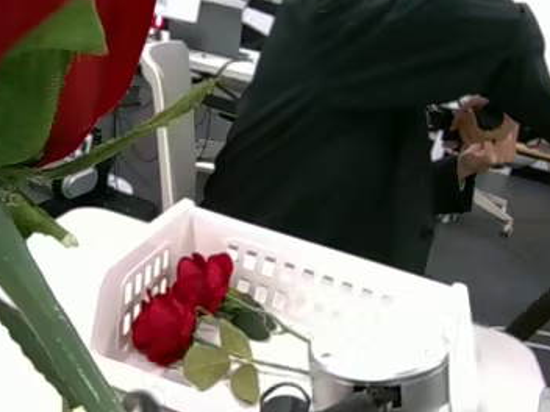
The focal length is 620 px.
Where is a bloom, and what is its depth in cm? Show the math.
Pixel: (163, 330)
Edge pixels: (144, 353), (182, 305)
Apparent span = sqrt((182 - 144)^2 + (353 - 305)^2) = 61 px
Physical span ≈ 6.4 cm
Distance from the camera = focal length * physical span / apparent span = 620 * 6.4 / 61 = 65.0 cm
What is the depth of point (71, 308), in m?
0.732
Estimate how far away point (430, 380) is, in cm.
27.0
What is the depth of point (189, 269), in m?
0.704
